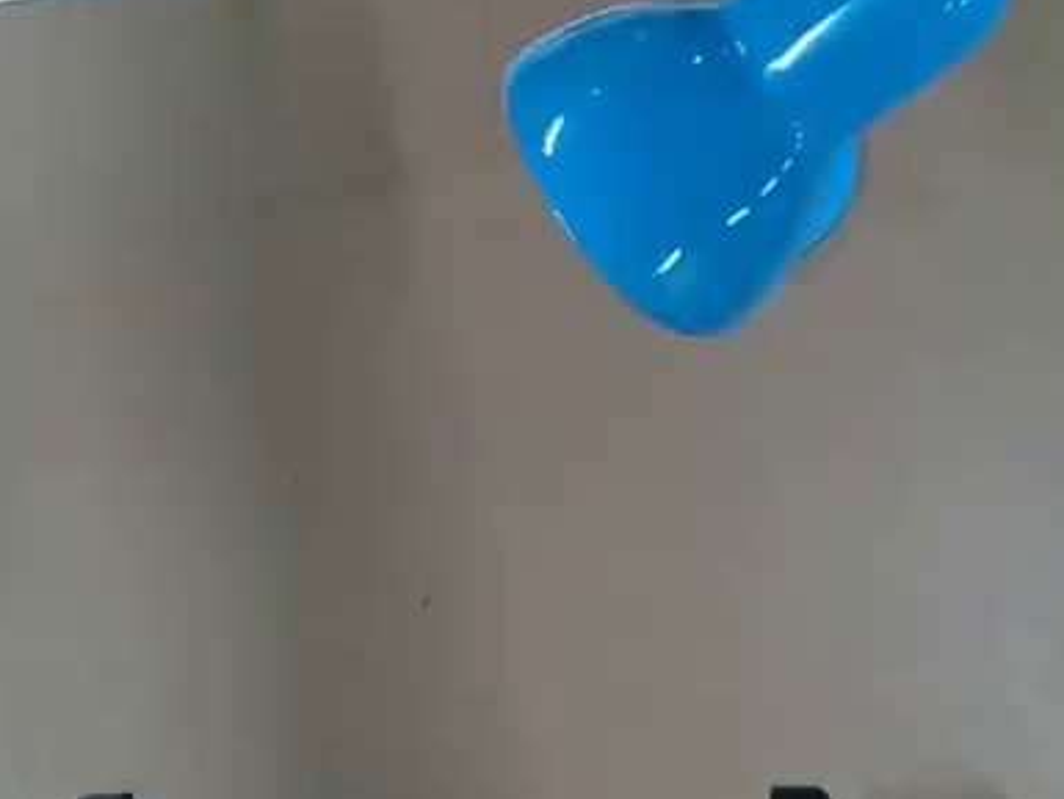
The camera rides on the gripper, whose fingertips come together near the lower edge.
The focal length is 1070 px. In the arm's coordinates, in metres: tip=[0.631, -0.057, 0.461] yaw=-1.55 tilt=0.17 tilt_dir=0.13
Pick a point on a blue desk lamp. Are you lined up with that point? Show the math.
Blue desk lamp: pixel (755, 87)
Going straight down, the gripper lands at: (528, 564)
Gap right in the picture ≈ 0.071 m
Gap up in the picture ≈ 0.153 m
Picture right, in the arm's axes = (cos(yaw), sin(yaw)) = (cos(-1.55), sin(-1.55)) = (0.021, -1.000)
Picture up, in the arm's axes = (-sin(yaw), cos(yaw)) = (1.000, 0.021)
Move = gap right × picture right + gap up × picture up = 0.071 × (0.021, -1.000) + 0.153 × (1.000, 0.021) = (0.154, -0.068) m
Target = tip + move = (0.631, -0.057) + (0.154, -0.068) = (0.785, -0.125) m
Length of the move = √(0.154² + (-0.068)²) = 0.168 m
Lined up (within 0.02 m)? 0.168 ≥ 0.02, so no
